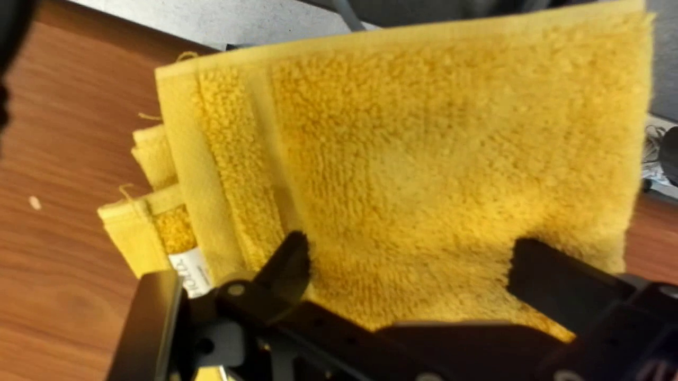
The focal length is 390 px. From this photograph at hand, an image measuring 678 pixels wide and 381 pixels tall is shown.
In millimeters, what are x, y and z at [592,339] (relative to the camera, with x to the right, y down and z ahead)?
(53, 31, 83)

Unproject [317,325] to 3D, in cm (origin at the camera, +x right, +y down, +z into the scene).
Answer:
(-0.5, 3.0, 8.8)

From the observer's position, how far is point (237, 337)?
0.112 meters

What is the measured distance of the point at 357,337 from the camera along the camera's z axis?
0.084 metres

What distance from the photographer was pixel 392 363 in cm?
7.4

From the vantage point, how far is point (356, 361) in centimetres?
7.7

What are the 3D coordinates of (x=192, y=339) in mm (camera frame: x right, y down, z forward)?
(-34, 33, 88)

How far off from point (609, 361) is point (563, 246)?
0.065 m

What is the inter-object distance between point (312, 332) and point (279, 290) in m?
0.024

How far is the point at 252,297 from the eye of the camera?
10.8 cm

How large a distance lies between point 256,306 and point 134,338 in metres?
0.029

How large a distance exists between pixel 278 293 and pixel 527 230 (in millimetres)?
88

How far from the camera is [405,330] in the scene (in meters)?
0.096

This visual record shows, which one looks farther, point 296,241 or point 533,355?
point 296,241

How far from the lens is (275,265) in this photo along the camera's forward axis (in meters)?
0.123

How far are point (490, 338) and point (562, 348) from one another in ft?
0.055

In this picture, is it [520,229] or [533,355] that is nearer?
[533,355]

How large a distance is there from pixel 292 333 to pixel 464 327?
0.139 feet

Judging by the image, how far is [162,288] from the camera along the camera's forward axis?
107 millimetres

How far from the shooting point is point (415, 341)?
0.090 meters
